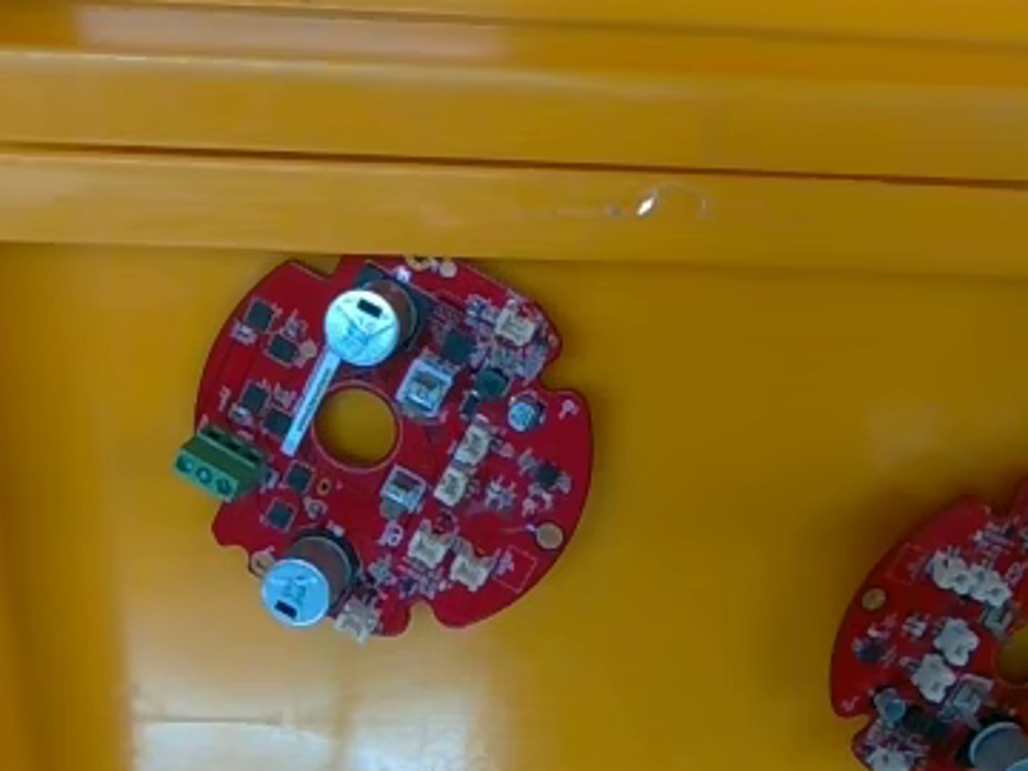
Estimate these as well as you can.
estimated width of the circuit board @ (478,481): 9.1 centimetres
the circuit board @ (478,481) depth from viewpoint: 25.4 centimetres
